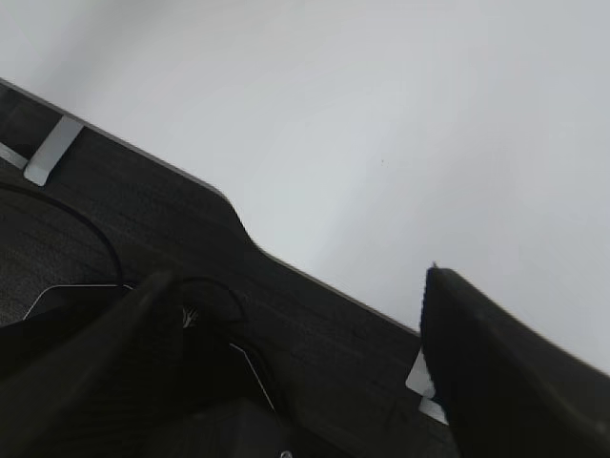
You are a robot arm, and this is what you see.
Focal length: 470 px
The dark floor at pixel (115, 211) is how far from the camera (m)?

1.224 m.

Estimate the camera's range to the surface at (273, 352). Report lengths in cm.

About 109.8 cm.

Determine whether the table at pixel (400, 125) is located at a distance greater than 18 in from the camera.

No

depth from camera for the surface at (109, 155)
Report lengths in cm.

Roughly 126.8 cm.

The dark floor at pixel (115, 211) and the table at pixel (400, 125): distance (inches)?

Approximately 41.3 in.

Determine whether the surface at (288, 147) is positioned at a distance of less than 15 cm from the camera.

No

